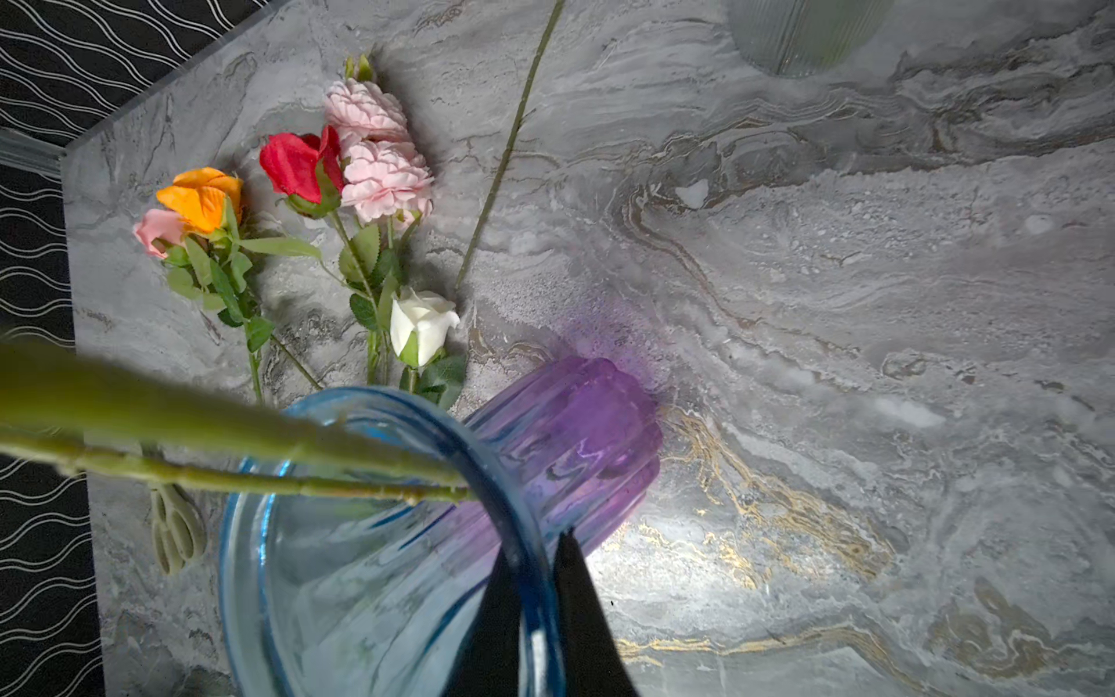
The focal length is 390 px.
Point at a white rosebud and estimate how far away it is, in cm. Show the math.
Position in the image: (424, 313)
Opposite edges: (395, 352), (437, 294)
Apparent span = sqrt((437 - 395)^2 + (352 - 294)^2) = 72 px
Real span: about 5.4 cm
Depth = focal length * real span / apparent span = 390 * 5.4 / 72 = 29.2 cm
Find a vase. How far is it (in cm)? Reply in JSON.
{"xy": [354, 582], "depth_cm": 12.5}
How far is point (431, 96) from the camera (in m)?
0.35
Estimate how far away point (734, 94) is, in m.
0.26
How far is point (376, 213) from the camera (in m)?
0.31
